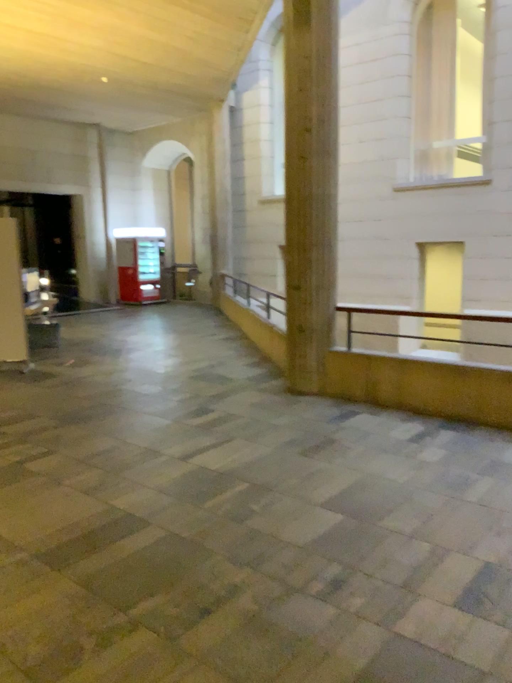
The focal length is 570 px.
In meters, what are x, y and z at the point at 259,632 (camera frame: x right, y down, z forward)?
(0.02, 1.20, 2.31)

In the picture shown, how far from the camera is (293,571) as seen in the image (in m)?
2.73

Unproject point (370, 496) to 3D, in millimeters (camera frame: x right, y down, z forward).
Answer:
(712, 998, 3512)

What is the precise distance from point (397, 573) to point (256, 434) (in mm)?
2108

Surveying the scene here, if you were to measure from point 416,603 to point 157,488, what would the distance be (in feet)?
5.92

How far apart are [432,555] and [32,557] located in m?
2.00

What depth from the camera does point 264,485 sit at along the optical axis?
3.70 metres

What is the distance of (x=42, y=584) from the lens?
263 cm

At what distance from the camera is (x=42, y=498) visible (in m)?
3.54

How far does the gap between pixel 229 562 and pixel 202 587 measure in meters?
0.23

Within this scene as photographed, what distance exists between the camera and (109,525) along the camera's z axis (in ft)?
10.5

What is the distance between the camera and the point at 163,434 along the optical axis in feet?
15.3

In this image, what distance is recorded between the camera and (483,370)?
488cm

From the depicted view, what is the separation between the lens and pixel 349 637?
225 centimetres

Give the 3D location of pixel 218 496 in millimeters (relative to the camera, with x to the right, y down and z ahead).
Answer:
(-226, 1011, 3557)

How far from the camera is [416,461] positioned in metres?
4.03
